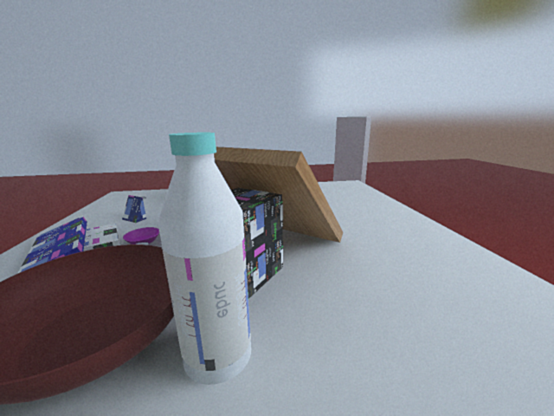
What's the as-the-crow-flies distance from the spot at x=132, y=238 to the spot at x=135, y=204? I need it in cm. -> 12.0 cm
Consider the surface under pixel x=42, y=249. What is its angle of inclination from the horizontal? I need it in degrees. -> 18 degrees
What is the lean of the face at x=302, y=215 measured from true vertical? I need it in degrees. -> 47 degrees
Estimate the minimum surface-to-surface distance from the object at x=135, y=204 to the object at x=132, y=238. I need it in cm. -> 7.6 cm
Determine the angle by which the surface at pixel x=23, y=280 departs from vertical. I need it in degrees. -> 9 degrees
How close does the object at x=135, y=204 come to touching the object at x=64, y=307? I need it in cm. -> 22.7 cm
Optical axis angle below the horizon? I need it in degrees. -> 19 degrees
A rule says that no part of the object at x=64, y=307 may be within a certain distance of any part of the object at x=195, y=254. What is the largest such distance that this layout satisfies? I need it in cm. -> 0.8 cm
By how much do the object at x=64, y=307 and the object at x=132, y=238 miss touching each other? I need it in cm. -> 9.7 cm
